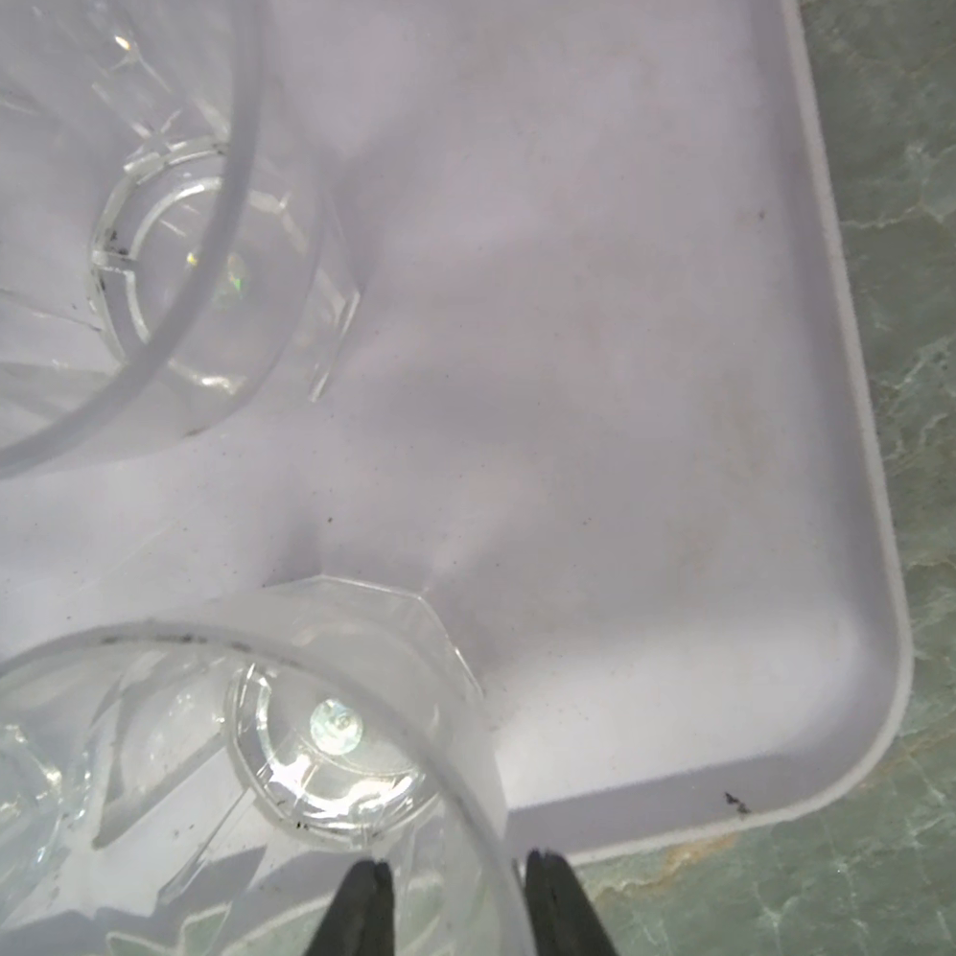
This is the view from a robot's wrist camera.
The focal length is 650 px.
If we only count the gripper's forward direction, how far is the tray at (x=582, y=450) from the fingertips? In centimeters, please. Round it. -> 8 centimeters
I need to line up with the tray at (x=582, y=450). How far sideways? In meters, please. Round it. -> right: 0.03 meters
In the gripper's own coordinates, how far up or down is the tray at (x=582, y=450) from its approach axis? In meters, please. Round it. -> up: 0.03 meters
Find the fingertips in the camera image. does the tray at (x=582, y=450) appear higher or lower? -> higher
